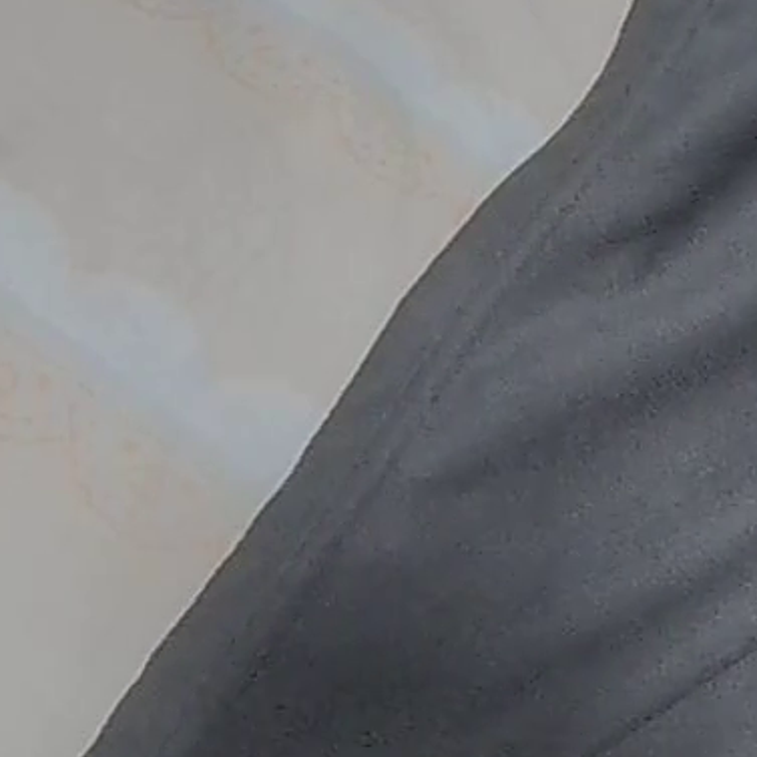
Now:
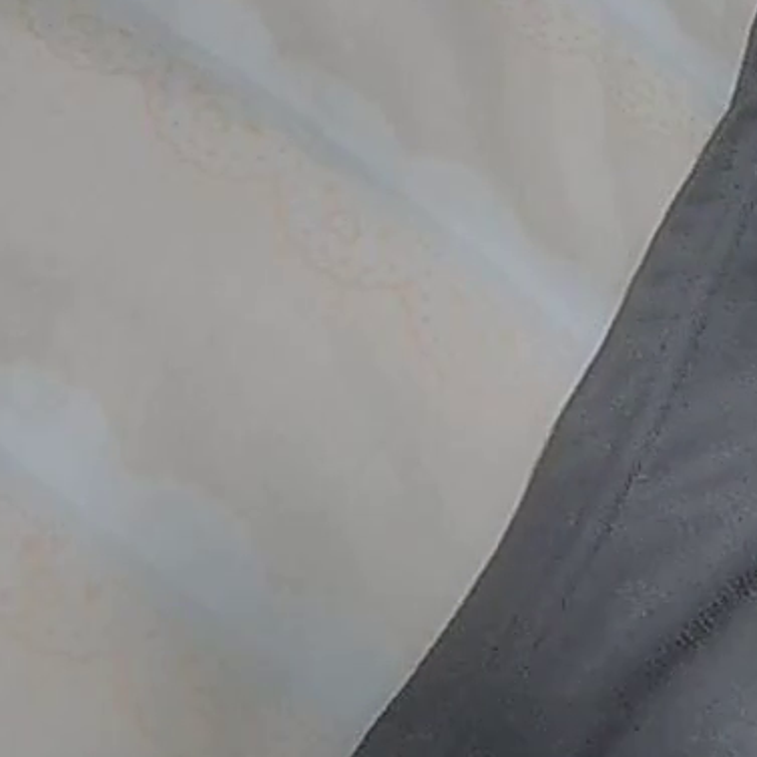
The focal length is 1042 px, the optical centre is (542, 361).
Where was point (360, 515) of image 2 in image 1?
[499, 30]
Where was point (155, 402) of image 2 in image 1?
out of view
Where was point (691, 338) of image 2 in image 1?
out of view
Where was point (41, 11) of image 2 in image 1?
out of view
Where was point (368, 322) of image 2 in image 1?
out of view
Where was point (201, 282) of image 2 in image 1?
out of view
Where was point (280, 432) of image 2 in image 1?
out of view
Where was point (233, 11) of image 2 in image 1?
out of view
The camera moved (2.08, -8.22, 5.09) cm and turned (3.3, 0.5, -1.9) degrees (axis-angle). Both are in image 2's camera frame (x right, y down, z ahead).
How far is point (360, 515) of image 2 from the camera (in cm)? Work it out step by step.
Match in image 1: (499, 30)
Lens distortion: too large to triangulate
Estimated depth ≈ 16.6 cm
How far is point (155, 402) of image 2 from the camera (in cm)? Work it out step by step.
Match in image 1: out of view, so can't triangulate
Estimated depth ≈ 15.8 cm
